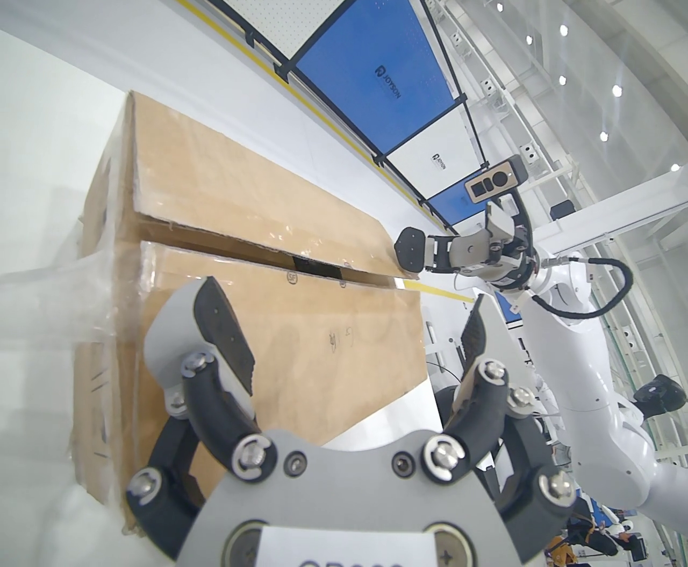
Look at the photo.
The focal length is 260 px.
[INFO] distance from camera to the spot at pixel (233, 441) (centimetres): 6.7
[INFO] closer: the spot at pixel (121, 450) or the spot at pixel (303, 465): spot at pixel (303, 465)
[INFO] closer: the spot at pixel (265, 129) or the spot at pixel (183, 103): spot at pixel (183, 103)
